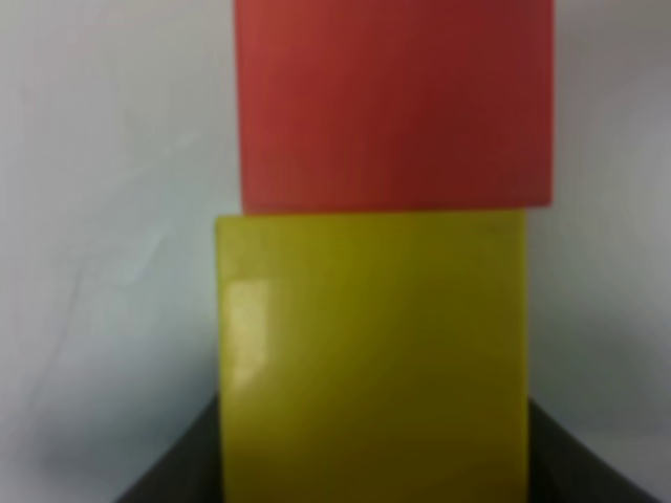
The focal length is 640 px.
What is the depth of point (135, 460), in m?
0.098
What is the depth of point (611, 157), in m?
0.110
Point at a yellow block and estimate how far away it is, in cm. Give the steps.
Pixel: (373, 353)
Edge pixels: (222, 360), (525, 357)
Size in the image = sqrt((525 - 222)^2 + (360 - 357)^2) = 303 px
Real size: about 4.3 cm
Depth = focal length * real size / size in the image = 640 * 4.3 / 303 = 9.1 cm
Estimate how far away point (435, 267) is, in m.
0.089
